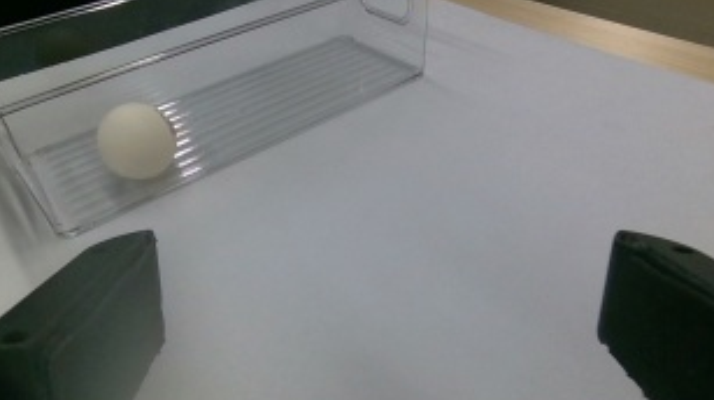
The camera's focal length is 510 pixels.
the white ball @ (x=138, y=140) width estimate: 37 millimeters
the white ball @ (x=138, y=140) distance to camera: 250 millimeters
